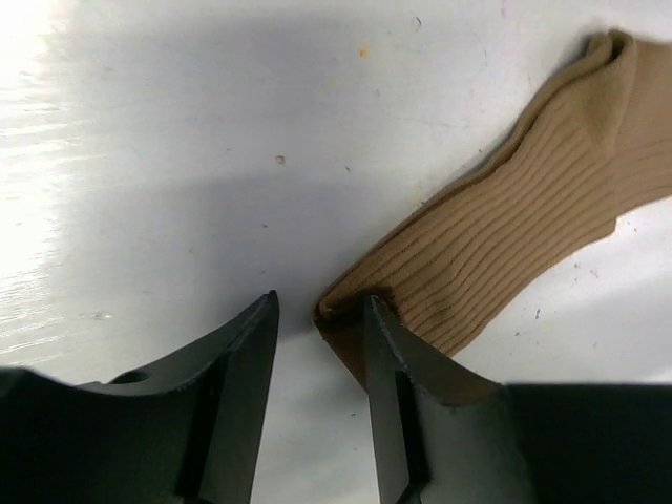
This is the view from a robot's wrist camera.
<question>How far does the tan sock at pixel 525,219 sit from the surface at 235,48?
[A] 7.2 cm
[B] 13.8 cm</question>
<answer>B</answer>
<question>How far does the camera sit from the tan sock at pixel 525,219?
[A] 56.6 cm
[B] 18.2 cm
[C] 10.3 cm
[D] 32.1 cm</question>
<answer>B</answer>
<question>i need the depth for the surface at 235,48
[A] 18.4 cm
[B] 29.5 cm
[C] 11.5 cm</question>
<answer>C</answer>
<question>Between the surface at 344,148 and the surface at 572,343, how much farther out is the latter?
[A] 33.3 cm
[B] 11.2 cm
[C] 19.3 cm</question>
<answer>B</answer>
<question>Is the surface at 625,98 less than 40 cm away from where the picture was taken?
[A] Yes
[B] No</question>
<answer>A</answer>
